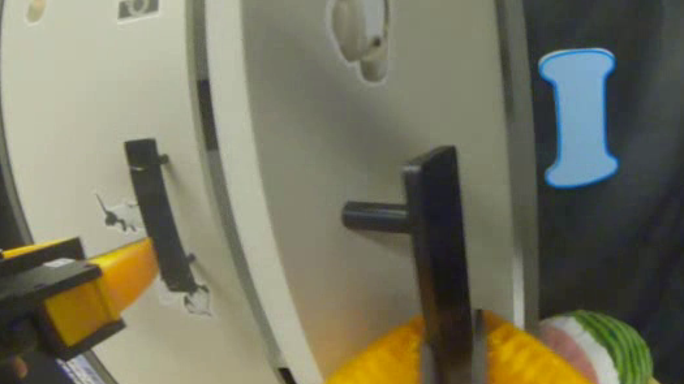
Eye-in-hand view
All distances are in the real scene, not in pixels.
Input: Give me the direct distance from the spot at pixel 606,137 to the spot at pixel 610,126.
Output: About 16 millimeters.
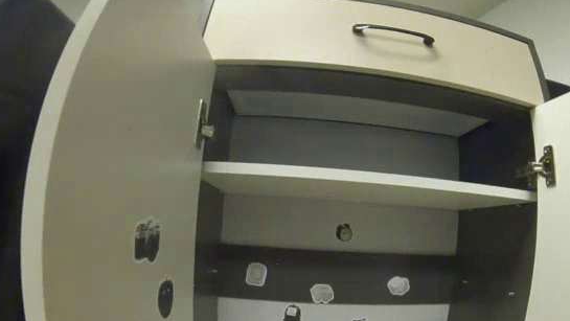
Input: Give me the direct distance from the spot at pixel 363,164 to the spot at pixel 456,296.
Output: About 363 millimeters.
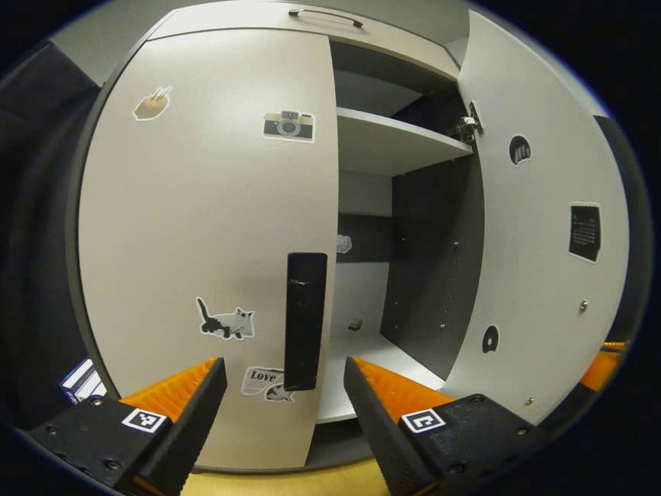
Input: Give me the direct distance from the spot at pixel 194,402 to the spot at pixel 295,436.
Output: About 254 millimeters.
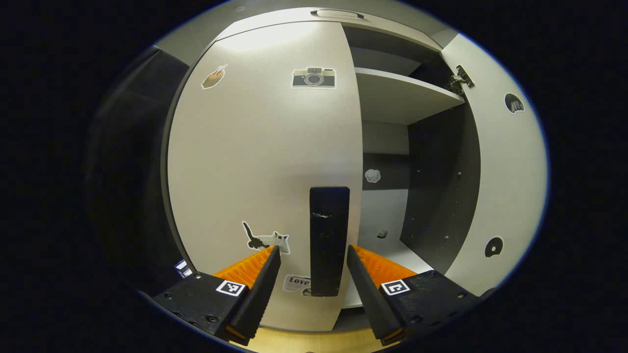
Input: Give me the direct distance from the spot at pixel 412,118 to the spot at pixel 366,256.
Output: About 442 millimeters.
